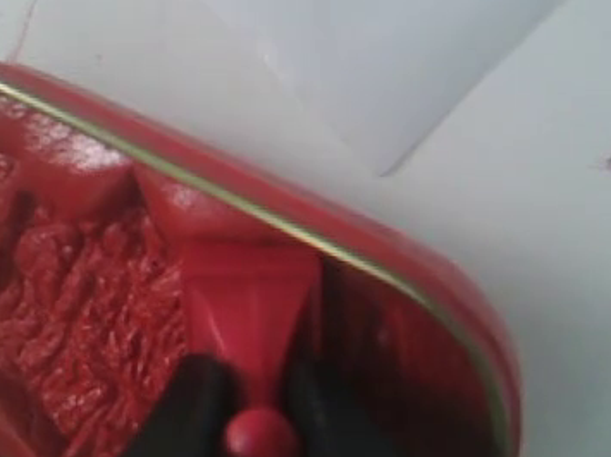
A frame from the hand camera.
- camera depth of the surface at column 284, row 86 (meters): 0.189
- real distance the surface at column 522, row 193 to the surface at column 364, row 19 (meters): 0.052
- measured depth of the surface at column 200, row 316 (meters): 0.113
